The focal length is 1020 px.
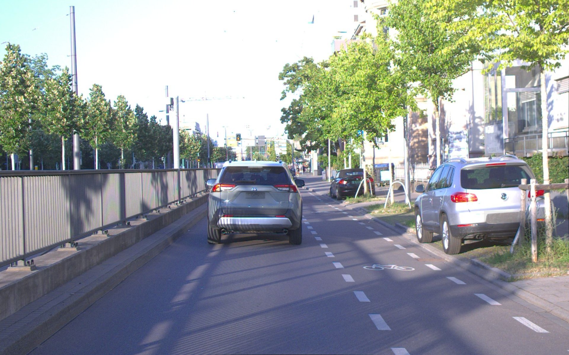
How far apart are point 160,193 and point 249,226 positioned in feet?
13.2

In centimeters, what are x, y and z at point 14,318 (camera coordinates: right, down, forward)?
(-237, 127, 898)

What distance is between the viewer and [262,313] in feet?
35.0

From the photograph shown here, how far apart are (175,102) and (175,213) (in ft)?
19.0

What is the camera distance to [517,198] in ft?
56.4

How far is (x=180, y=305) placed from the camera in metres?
11.2

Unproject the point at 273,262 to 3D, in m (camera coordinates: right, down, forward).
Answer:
(-0.14, 1.42, 16.41)

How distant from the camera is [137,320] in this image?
33.3ft

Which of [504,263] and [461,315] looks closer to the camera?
[461,315]

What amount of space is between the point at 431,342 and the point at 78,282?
15.4 ft

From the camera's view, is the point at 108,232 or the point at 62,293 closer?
the point at 62,293

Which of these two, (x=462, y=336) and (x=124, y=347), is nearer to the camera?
(x=124, y=347)

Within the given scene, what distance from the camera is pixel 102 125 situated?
5900cm

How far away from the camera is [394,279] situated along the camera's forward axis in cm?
1405

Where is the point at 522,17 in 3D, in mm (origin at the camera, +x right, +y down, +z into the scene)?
(3502, -2272, 14809)

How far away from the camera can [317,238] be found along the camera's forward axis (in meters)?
21.8

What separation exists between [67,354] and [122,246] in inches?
281

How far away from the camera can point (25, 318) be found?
918 cm

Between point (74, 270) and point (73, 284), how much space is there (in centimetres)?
16

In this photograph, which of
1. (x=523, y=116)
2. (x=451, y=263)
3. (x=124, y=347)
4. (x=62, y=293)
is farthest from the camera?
(x=523, y=116)

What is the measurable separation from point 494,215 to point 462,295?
4.89m

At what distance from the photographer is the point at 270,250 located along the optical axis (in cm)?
1876

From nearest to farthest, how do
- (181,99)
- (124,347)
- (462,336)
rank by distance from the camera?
1. (124,347)
2. (462,336)
3. (181,99)
